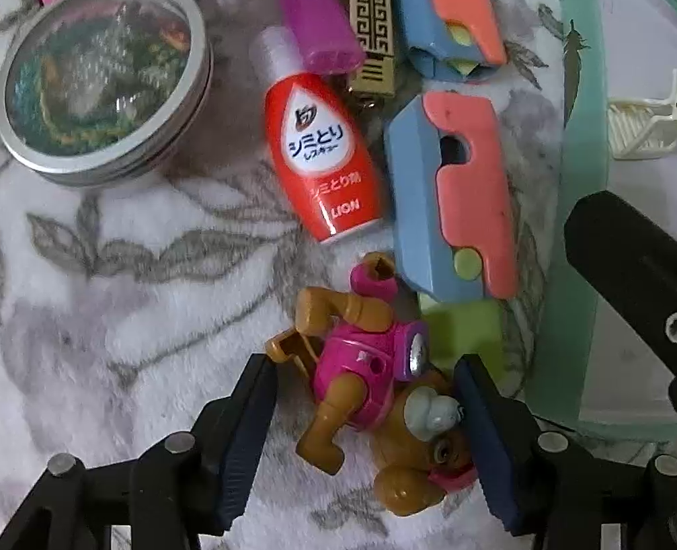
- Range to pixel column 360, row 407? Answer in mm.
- 98 mm
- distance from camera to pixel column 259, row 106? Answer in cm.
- 11.5 cm
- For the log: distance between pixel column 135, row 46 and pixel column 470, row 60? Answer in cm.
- 10.2 cm
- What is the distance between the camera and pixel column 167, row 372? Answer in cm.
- 10.5 cm
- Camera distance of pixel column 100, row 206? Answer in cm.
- 10.3 cm
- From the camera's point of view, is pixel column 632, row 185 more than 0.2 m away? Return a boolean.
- false
